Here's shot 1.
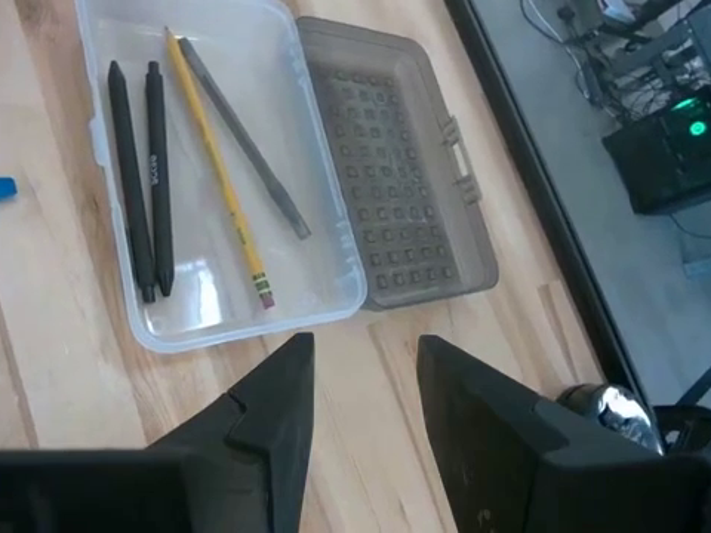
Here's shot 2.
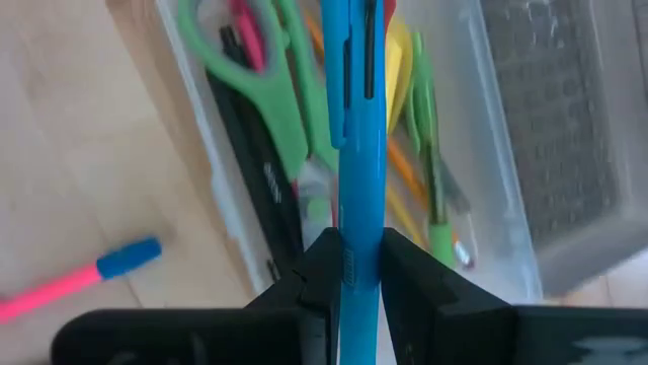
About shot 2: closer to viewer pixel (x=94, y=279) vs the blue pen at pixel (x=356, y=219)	The blue pen at pixel (x=356, y=219)
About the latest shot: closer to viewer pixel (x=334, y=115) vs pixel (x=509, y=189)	Pixel (x=334, y=115)
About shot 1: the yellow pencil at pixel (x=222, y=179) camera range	287 millimetres
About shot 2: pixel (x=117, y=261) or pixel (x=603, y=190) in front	Pixel (x=117, y=261)
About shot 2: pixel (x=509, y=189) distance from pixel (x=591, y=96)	121 millimetres
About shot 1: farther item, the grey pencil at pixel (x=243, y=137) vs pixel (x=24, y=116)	The grey pencil at pixel (x=243, y=137)
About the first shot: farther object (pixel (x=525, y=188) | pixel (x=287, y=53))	Pixel (x=525, y=188)
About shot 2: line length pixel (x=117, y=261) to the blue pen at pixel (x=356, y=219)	112 millimetres
